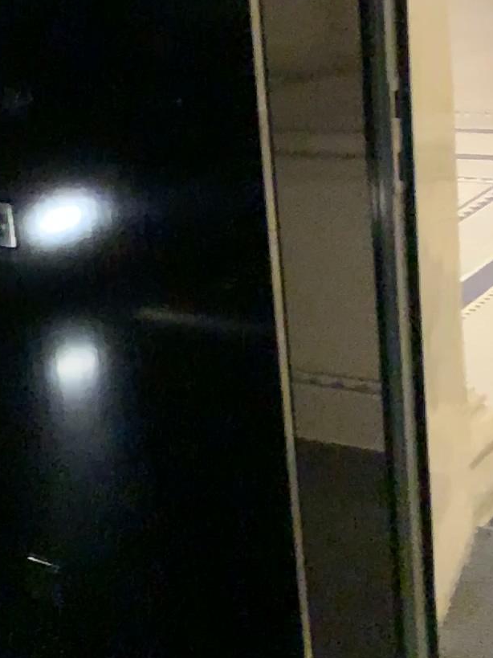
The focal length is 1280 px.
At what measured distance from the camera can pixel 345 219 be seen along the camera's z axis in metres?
1.90

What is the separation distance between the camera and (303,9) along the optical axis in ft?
5.76

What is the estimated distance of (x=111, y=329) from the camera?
199cm

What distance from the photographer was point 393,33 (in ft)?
6.34

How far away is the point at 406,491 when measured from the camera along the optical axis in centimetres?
219

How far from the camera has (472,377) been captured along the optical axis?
3670 millimetres

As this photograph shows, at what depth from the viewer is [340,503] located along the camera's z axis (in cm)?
197

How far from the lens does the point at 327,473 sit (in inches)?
76.6
